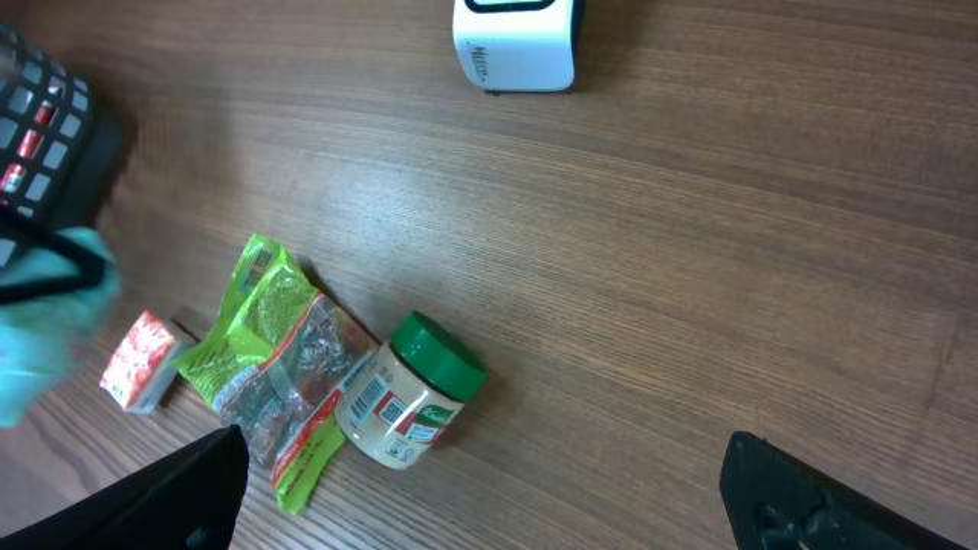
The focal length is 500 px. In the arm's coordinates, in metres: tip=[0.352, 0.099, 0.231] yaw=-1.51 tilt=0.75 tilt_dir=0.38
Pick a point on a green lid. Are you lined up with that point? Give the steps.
Green lid: at (439, 358)
Spot straight below the gripper: (591, 427)
Offset right in the image ≈ -0.083 m
Offset up in the image ≈ 0.040 m
Image right, in the arm's axes = (cos(yaw), sin(yaw)) = (cos(-1.51), sin(-1.51)) = (0.061, -0.998)
Image up, in the arm's axes = (-sin(yaw), cos(yaw)) = (0.998, 0.061)
Move = offset right * image right + offset up * image up = -0.083 * (0.061, -0.998) + 0.040 * (0.998, 0.061) = (0.035, 0.085) m
Target = tip + move = (0.352, 0.099) + (0.035, 0.085) = (0.387, 0.184) m
Distance to move = sqrt(0.035^2 + 0.085^2) = 0.092 m
Lined up (within 0.02 m)? 0.092 >= 0.02, so no
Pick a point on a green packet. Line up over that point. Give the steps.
Green packet: at (272, 365)
Spot straight below the gripper: (591, 427)
Offset right in the image ≈ -0.239 m
Offset up in the image ≈ 0.043 m
Image right, in the arm's axes = (cos(yaw), sin(yaw)) = (cos(-1.51), sin(-1.51)) = (0.061, -0.998)
Image up, in the arm's axes = (-sin(yaw), cos(yaw)) = (0.998, 0.061)
Move = offset right * image right + offset up * image up = -0.239 * (0.061, -0.998) + 0.043 * (0.998, 0.061) = (0.028, 0.241) m
Target = tip + move = (0.352, 0.099) + (0.028, 0.241) = (0.380, 0.340) m
Distance to move = sqrt(0.028^2 + 0.241^2) = 0.243 m
Lined up already (within 0.02 m)? 0.243 >= 0.02, so no
